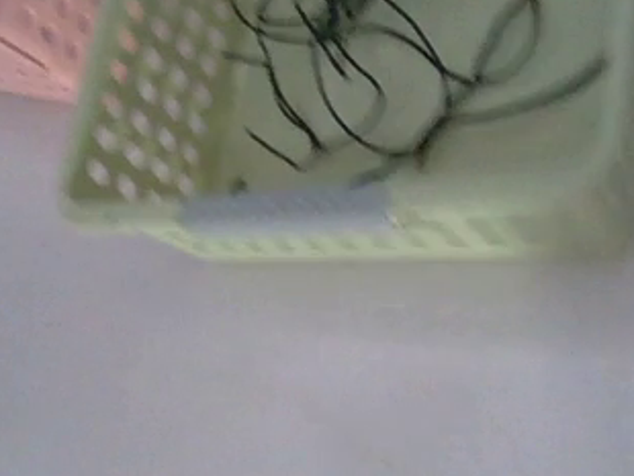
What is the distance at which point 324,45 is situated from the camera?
14.87 inches

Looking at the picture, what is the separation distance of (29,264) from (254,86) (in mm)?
160

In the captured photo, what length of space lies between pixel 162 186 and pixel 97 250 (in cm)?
8.3

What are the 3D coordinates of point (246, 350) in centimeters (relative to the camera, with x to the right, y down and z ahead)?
(-3.0, 4.9, 34.7)

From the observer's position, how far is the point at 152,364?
37.2 centimetres

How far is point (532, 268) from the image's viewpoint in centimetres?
29.3

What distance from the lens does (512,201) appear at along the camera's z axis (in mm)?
216

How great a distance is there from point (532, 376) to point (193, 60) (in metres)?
0.208

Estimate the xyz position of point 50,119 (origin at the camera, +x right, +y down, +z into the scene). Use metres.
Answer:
(-0.152, -0.067, 0.473)

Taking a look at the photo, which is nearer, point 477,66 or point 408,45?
point 477,66

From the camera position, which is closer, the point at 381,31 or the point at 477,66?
the point at 477,66

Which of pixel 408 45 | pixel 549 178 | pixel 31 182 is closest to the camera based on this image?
pixel 549 178

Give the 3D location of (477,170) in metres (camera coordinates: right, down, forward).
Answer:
(0.063, -0.026, 0.317)

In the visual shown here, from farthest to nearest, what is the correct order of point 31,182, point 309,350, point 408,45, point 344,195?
point 31,182 → point 408,45 → point 309,350 → point 344,195

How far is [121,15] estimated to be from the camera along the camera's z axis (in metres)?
0.343

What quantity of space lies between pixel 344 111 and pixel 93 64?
10.6cm

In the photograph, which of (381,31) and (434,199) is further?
(381,31)

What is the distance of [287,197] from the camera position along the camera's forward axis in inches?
10.09

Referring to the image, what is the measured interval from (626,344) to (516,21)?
5.50 inches

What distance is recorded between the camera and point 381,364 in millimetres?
311

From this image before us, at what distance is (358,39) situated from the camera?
370 mm

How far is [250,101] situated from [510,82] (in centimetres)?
12.7

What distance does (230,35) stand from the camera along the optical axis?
399mm
